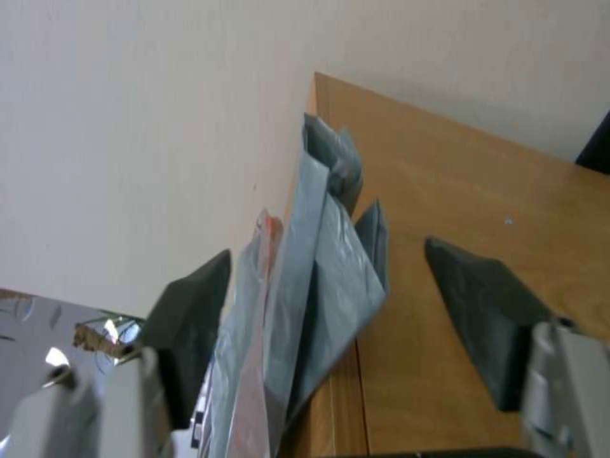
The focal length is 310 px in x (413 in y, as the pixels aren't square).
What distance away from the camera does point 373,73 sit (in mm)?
403

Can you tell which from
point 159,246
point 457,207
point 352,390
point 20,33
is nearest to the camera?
point 352,390

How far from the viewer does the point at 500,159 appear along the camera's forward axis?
348 millimetres

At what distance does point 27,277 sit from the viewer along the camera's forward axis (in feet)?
1.744

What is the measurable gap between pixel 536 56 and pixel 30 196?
73.6cm

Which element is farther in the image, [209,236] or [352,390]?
[209,236]

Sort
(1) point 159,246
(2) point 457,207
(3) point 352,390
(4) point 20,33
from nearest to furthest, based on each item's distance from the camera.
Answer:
(3) point 352,390 < (2) point 457,207 < (4) point 20,33 < (1) point 159,246

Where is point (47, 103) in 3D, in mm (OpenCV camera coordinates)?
(-342, -126, 406)

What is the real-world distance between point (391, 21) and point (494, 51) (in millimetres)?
143

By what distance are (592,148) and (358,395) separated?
539 millimetres

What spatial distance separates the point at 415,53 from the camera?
0.397 metres

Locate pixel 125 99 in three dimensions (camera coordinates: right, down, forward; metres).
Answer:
(-0.239, -0.130, 0.407)

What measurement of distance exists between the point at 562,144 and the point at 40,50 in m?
0.721

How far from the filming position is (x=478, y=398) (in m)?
0.138

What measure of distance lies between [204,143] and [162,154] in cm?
6.4

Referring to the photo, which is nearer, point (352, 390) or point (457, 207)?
point (352, 390)

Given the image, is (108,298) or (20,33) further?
(108,298)

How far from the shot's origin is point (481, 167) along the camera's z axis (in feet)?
1.039

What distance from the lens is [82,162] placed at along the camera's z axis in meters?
0.444

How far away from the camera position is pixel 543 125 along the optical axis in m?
0.448

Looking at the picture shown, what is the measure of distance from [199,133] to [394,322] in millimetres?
363

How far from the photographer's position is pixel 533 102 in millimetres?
433

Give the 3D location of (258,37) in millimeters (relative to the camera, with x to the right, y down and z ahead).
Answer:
(-59, -178, 380)
